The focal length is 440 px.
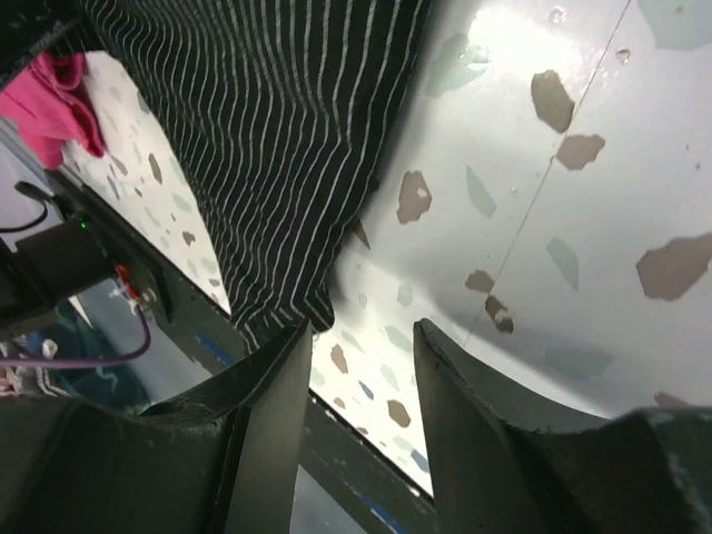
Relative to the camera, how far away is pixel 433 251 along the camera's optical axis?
0.144 metres

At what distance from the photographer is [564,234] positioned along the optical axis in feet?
0.362

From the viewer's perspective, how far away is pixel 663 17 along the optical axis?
0.077m

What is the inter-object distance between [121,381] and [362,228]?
762 mm

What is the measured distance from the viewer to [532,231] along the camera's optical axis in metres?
0.116

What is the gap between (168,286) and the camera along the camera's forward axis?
36.4 centimetres

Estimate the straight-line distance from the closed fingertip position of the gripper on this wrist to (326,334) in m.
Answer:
0.078

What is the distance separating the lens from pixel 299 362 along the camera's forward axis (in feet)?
0.403

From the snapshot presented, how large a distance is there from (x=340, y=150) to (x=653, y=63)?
81 millimetres

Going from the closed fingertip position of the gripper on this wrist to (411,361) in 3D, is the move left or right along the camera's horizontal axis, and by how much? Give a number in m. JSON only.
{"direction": "right", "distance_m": 0.021}

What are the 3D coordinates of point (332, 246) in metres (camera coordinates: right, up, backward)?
(-0.012, 0.010, -0.165)

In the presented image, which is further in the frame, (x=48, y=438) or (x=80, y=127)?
(x=80, y=127)

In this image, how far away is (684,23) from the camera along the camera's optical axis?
2.98 inches

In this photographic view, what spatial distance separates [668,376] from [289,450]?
9.8cm

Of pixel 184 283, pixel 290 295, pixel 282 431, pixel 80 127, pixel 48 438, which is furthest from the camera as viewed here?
pixel 184 283

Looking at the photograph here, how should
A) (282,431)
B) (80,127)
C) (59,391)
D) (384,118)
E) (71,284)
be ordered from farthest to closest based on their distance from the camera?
(59,391)
(71,284)
(80,127)
(384,118)
(282,431)

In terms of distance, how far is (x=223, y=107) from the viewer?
0.525 ft

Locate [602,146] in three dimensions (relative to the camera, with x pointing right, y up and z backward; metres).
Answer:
(0.052, 0.028, -0.094)

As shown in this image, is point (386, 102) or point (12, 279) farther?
point (12, 279)

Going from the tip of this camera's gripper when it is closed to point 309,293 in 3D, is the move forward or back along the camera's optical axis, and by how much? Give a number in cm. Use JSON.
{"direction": "forward", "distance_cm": 3.2}

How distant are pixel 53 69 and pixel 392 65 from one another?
0.241 meters

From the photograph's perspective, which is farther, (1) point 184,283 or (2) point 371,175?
(1) point 184,283

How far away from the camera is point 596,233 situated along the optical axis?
0.343ft

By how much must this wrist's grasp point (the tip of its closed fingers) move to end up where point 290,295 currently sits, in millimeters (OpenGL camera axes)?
(-30, 9, -35)

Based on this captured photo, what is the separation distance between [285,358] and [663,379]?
3.81 inches

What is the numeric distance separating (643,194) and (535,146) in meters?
0.026

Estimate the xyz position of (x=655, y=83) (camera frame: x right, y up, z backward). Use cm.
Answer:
(5.6, 3.6, -8.3)
